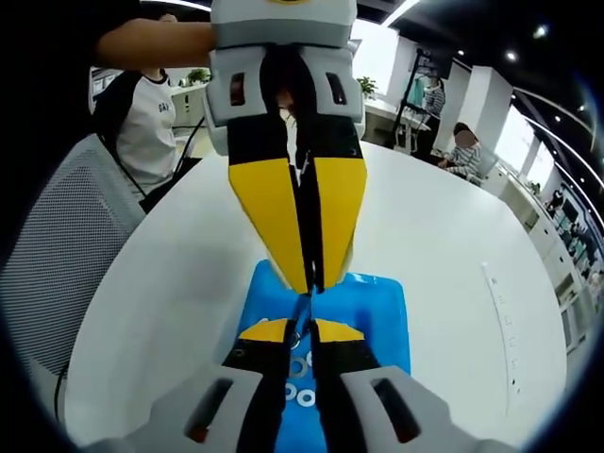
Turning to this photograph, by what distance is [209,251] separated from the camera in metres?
0.210

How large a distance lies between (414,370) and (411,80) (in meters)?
1.885

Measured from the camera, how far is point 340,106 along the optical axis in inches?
2.94

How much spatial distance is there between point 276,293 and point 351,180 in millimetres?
131

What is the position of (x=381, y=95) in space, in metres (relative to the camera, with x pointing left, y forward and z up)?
(-1.520, 3.020, 2.626)

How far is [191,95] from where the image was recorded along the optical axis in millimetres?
2275

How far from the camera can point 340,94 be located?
0.077 m

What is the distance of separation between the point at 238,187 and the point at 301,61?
80 millimetres

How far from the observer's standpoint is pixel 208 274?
0.190m

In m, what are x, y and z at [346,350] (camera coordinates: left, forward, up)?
(-0.018, 0.072, -0.051)

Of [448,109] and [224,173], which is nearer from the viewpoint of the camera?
[224,173]

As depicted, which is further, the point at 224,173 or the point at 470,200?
the point at 470,200

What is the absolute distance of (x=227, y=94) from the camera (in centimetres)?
6.7

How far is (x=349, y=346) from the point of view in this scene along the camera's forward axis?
75 mm

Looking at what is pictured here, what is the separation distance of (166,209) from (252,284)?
0.687ft

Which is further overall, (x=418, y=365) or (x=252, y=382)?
(x=418, y=365)

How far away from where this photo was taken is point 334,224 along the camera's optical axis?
0.067 metres

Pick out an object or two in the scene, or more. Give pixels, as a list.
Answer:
- person (467, 152)
